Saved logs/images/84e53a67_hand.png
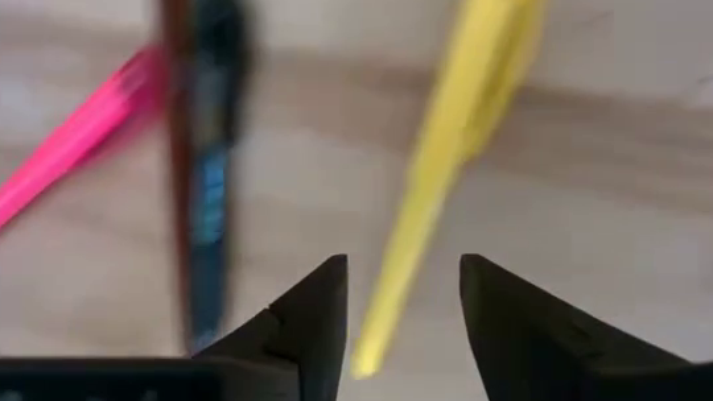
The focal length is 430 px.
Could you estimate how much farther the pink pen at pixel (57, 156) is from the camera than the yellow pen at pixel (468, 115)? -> Approximately 1.5in.
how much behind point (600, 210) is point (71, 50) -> It's 0.8in farther away.
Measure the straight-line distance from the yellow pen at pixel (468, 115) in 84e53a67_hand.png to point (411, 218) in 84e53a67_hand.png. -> The distance is about 1.3in.
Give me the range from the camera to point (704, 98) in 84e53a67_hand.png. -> I'd estimate 3.7in.
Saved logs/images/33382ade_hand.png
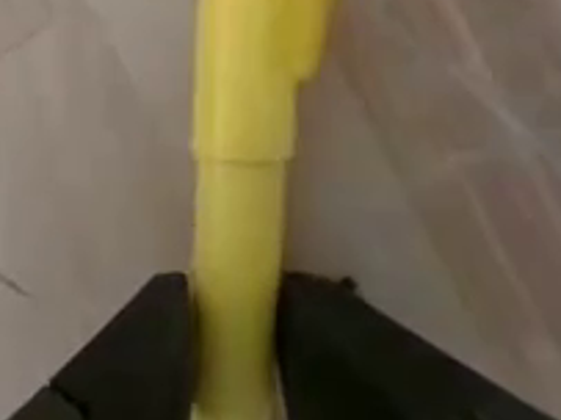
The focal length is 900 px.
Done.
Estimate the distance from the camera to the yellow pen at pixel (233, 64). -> The yellow pen at pixel (233, 64) sits about 3.6in away.
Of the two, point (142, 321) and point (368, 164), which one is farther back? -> Farther: point (368, 164)
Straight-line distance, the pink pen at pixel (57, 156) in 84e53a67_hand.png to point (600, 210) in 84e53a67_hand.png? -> I'd say 6.5in.
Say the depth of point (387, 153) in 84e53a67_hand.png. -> About 4.6in.
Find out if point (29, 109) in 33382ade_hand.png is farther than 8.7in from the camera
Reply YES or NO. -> NO
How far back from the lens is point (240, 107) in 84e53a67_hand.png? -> 4.8in from the camera.
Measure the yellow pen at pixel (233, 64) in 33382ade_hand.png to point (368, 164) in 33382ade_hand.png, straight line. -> I'd say 1.0in.
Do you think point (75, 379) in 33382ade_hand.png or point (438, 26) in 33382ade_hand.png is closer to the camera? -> Point (75, 379) in 33382ade_hand.png, by the look of it.
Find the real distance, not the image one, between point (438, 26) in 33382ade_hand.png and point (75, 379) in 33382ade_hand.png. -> Around 2.3in, point to point.
